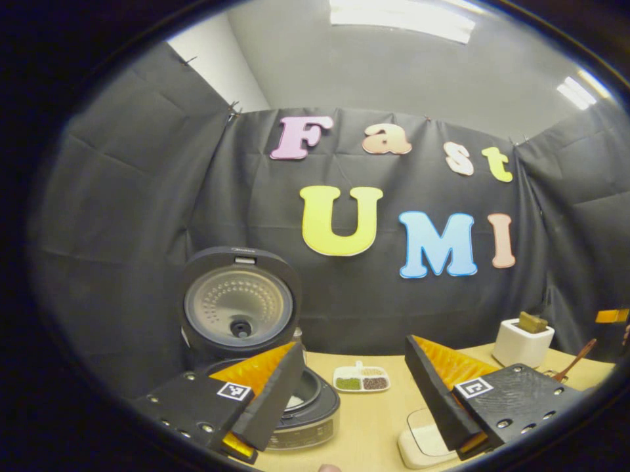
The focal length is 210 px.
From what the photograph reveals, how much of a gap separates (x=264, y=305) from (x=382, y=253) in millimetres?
589

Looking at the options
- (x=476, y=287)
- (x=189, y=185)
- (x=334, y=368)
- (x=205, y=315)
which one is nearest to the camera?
(x=205, y=315)

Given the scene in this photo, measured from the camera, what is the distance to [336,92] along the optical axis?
2.08 meters

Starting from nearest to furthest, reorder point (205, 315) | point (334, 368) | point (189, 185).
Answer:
1. point (205, 315)
2. point (334, 368)
3. point (189, 185)

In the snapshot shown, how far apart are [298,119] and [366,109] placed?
16.51 inches

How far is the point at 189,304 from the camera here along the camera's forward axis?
0.32 meters

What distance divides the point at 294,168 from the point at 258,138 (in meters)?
0.37

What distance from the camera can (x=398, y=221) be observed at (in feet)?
2.85

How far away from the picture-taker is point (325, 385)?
293 millimetres

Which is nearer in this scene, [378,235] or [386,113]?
[378,235]

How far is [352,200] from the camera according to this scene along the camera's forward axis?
92.2 centimetres

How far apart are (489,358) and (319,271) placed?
33.23 inches

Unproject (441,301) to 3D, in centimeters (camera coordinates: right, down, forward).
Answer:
(54.8, 33.3, 76.2)

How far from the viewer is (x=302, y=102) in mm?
2367

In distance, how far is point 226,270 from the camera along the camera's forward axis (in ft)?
1.15

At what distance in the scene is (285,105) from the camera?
2.47 m

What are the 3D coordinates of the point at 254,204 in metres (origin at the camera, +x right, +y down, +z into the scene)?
(-0.290, -0.165, 0.953)

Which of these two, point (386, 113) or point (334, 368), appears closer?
point (334, 368)

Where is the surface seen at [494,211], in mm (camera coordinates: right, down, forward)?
(908, -156, 778)

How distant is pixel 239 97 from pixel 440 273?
8.734 feet

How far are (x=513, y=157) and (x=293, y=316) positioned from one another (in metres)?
1.53

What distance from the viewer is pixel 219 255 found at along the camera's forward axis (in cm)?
32.8

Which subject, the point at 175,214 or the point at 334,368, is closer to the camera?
the point at 334,368
